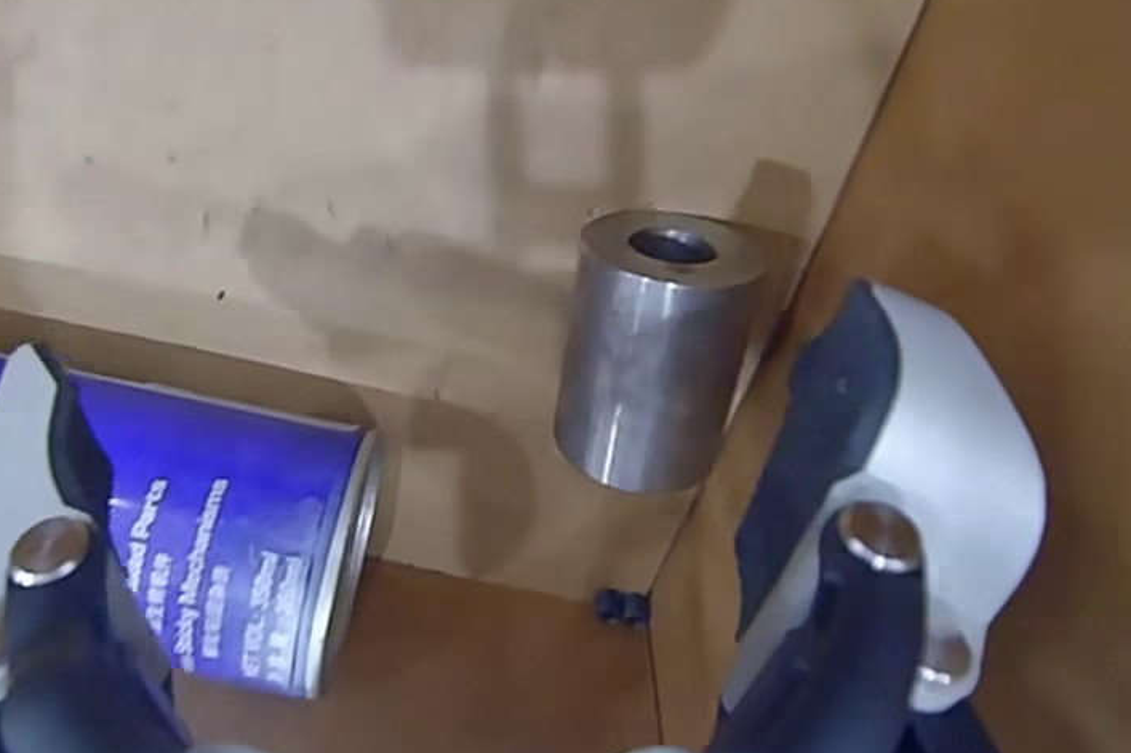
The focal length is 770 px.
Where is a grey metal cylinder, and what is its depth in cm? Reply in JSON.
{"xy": [659, 347], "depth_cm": 15.1}
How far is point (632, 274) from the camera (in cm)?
14.7
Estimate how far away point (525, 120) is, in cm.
16.8
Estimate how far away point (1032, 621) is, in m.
0.090
